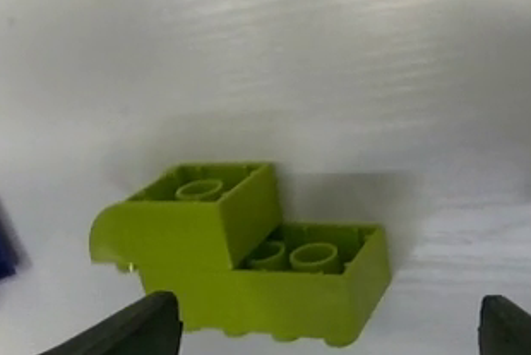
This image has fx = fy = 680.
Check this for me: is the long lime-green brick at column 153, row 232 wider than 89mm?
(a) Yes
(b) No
(b)
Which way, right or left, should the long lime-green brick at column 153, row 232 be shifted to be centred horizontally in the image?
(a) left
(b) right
(b)
